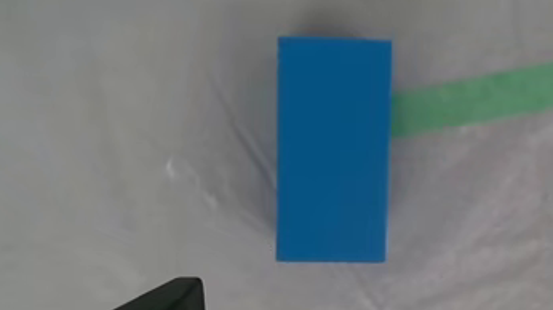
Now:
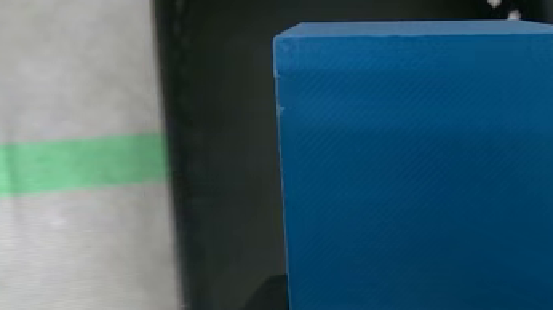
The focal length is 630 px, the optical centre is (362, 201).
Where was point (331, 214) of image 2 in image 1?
moved
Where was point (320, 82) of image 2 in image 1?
moved
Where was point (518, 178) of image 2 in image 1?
moved
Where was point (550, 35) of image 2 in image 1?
moved
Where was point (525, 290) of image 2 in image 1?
moved
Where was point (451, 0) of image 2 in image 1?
out of view
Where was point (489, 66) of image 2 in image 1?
moved
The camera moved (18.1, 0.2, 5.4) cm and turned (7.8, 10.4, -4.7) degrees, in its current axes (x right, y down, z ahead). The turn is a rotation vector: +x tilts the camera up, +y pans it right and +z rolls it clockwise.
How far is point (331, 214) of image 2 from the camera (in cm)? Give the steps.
Same point in image 1: it moved, so can't triangulate
Estimated depth ≈ 8.2 cm
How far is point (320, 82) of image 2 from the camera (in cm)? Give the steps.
Same point in image 1: it moved, so can't triangulate
Estimated depth ≈ 7.7 cm
